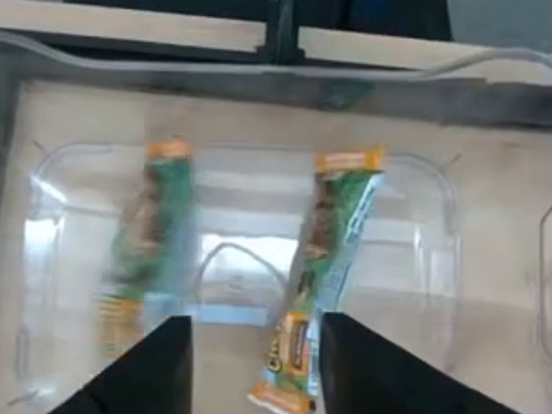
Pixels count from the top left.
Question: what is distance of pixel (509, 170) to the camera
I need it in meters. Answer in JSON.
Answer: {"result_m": 0.335}

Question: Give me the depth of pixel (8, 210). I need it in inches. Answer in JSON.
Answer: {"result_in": 12.2}

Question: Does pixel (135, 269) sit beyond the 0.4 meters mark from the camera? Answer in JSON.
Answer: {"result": false}

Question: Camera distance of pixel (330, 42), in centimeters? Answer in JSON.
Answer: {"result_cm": 32.9}

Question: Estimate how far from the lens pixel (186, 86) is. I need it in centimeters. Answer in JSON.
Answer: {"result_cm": 32.5}

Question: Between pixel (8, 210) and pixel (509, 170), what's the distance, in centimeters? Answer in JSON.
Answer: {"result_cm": 27.3}

